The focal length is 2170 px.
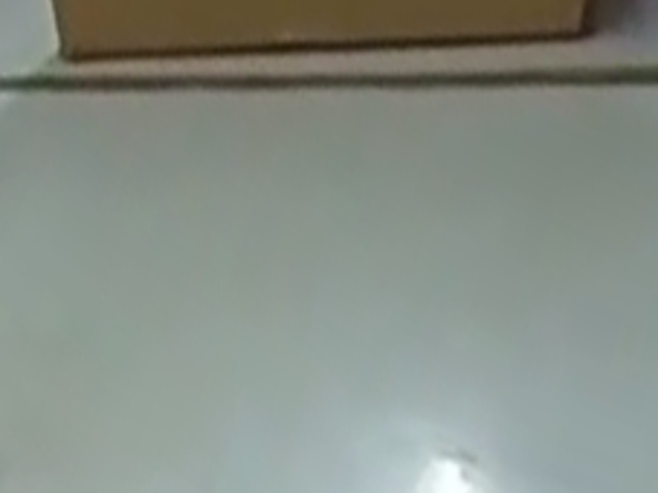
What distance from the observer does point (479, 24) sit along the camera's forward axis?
1115 millimetres

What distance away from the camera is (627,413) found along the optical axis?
1.079 metres

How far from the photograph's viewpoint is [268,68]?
1.158 metres

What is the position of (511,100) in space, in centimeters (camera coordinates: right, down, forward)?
(9.1, -7.3, 108.6)

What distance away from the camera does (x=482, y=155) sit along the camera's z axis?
108.6 cm

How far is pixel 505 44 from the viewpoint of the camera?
1105mm

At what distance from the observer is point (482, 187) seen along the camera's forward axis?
1086 mm

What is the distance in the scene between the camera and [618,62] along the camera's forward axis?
41.27 inches

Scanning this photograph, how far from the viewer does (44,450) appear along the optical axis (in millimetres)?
728

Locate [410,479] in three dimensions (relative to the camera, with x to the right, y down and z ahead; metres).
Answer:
(0.028, 0.079, 0.734)

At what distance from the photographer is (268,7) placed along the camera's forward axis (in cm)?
115.1
